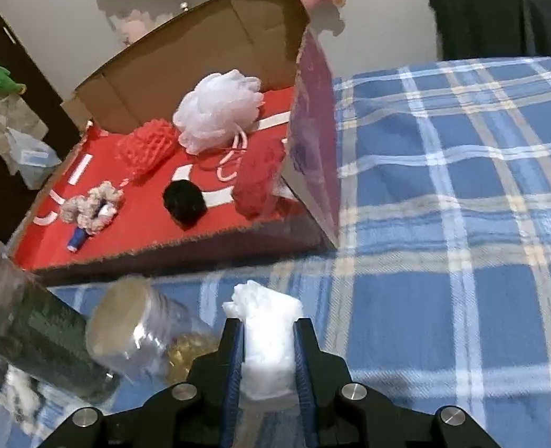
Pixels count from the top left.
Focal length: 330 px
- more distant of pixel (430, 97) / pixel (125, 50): Pixel (125, 50).
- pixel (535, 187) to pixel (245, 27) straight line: 32.5 cm.
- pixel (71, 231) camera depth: 35.1 cm.
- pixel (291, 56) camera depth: 34.3 cm.
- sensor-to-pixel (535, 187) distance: 15.7 cm.
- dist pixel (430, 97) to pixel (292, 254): 20.0 cm.
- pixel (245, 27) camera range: 32.3 cm.
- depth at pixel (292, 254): 20.1 cm.
